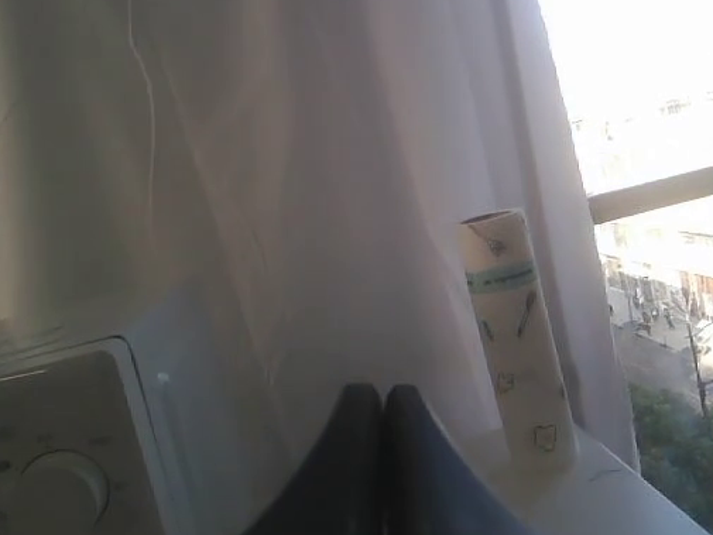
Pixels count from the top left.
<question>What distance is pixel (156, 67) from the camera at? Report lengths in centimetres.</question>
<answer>About 68.6 cm.</answer>
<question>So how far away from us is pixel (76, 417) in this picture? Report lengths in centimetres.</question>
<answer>About 37.1 cm.</answer>
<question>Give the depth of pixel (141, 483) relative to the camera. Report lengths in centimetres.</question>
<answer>About 37.9 cm.</answer>
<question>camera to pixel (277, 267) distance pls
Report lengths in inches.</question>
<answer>About 28.3 in.</answer>
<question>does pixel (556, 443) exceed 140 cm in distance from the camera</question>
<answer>No.</answer>
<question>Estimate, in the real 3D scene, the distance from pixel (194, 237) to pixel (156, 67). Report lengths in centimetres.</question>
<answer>About 17.1 cm.</answer>
